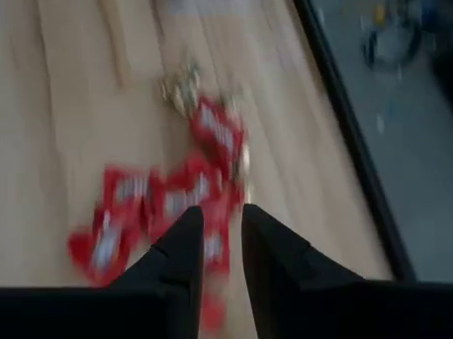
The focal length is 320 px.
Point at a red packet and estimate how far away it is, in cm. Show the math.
Location: (100, 246)
Opposite edges: (82, 268), (136, 212)
Size in the image = √((136 - 82)² + (268 - 212)²) = 78 px
True size ≈ 7.1 cm
Depth = focal length · true size / size in the image = 320 · 7.1 / 78 = 29.1 cm
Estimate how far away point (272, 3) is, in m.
0.506
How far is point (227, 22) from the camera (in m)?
0.463
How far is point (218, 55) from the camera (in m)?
0.439
